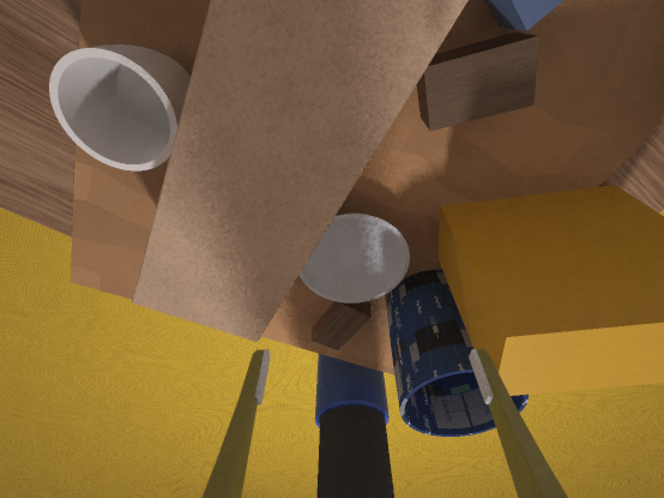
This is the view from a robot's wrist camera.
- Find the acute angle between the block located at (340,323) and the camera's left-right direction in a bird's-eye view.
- 59°
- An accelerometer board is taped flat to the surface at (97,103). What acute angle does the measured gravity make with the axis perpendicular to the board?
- 84°
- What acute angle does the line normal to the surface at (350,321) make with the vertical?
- 0°
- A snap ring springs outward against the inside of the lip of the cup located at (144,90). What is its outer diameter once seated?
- 5 centimetres
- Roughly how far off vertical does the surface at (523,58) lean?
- 90°
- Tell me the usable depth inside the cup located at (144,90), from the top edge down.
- 4 centimetres
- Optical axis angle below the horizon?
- 53°
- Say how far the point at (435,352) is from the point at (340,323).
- 10 centimetres
